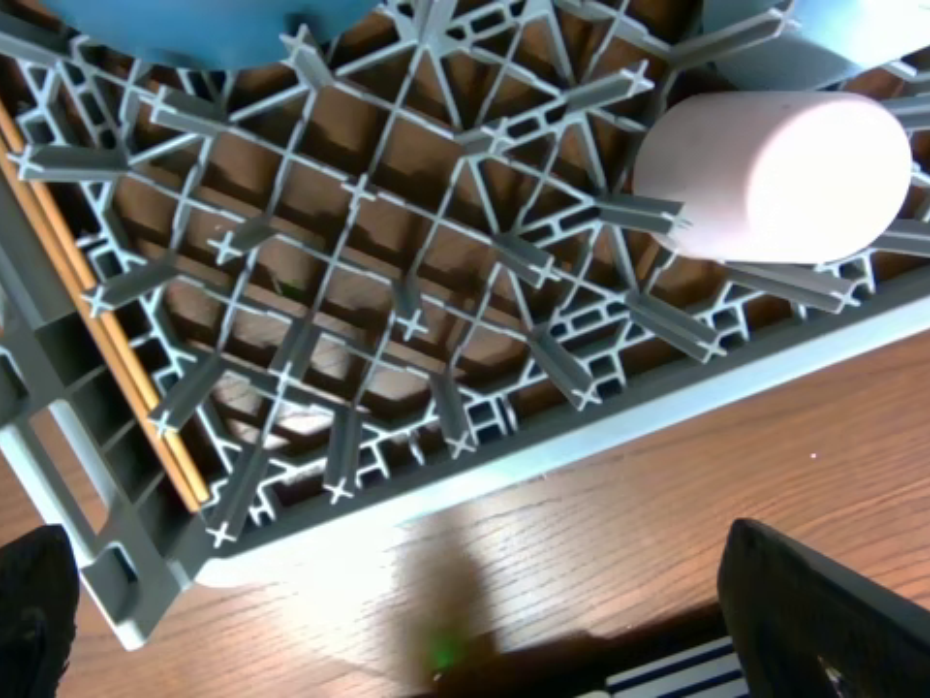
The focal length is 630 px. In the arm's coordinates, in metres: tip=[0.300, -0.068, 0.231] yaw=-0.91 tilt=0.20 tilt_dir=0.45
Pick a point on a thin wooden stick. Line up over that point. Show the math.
Thin wooden stick: pixel (33, 196)
Going straight down, the gripper lands at: (383, 310)
Error right in the image ~ -0.161 m
Error up in the image ~ 0.058 m
Image right, in the arm's axes = (cos(yaw), sin(yaw)) = (cos(-0.91), sin(-0.91)) = (0.614, -0.790)
Image up, in the arm's axes = (-sin(yaw), cos(yaw)) = (0.790, 0.614)
Move = error right * image right + error up * image up = -0.161 * (0.614, -0.790) + 0.058 * (0.790, 0.614) = (-0.053, 0.163) m
New position = tip + move = (0.300, -0.068) + (-0.053, 0.163) = (0.247, 0.095) m
Distance to move = sqrt((-0.053)**2 + 0.163**2) = 0.171 m
Lined up before the move (within 0.02 m)? 0.171 >= 0.02, so no
